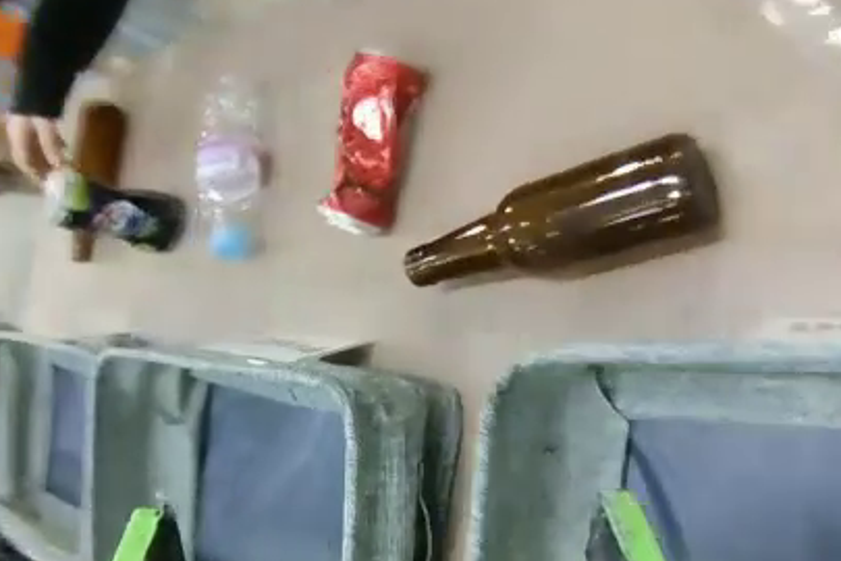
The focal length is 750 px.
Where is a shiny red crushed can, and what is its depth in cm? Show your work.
Location: (374, 142)
Opposite edges: (351, 229), (390, 57)
Size in pixels = √((390 - 351)² + (229 - 57)²) = 176 px
Real size ≈ 12.5 cm
Distance = focal length · real size / size in pixels = 750 · 12.5 / 176 = 53.3 cm
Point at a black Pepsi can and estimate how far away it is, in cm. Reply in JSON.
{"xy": [125, 212], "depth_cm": 69.5}
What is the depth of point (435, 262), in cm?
45.5
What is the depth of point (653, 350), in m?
0.30
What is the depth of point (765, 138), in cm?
35.7
